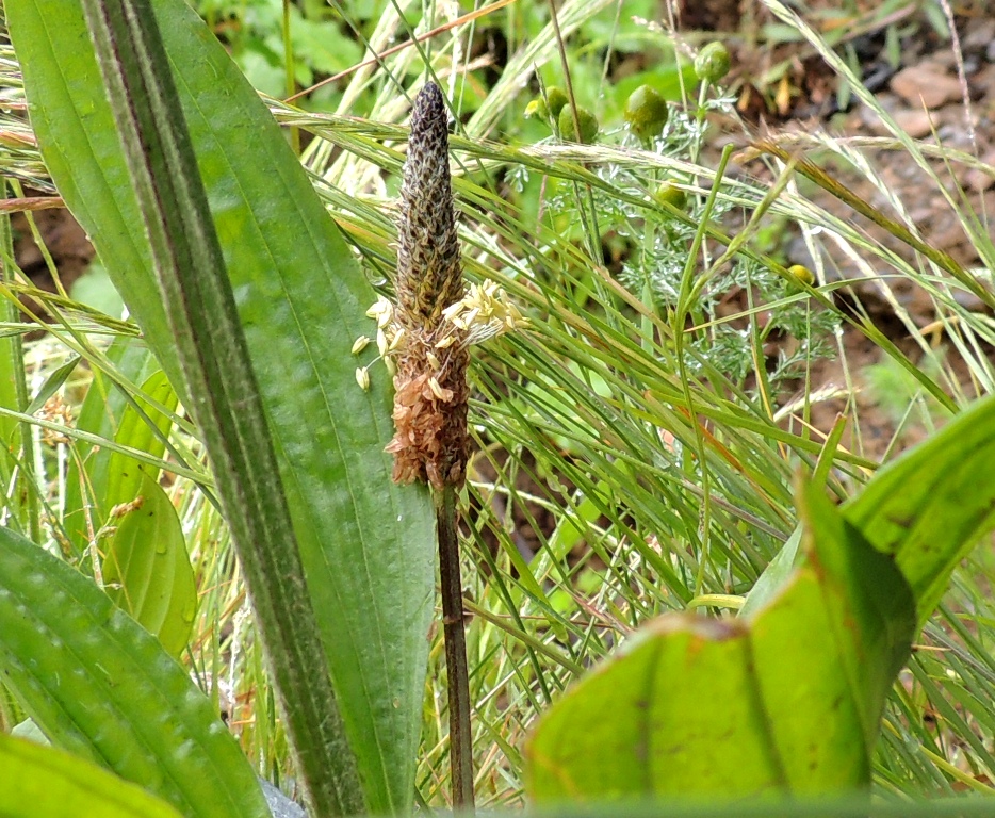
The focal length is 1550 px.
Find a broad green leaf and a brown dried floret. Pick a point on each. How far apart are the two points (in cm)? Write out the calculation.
Broad green leaf: at (743, 689), depth: about 12.2 cm
Brown dried floret: at (425, 307), depth: about 18.2 cm
Difference across the image: about 4.4 cm
Depth difference = 18.2 - 12.2 = 6.0 cm
Straight-line distance = sqrt(difference across the image^2 + depth difference^2) = sqrt(4.4^2 + 6.0^2) = 7.4 cm
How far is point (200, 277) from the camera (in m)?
0.153
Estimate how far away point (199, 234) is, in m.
0.151
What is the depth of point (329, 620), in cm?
18.0
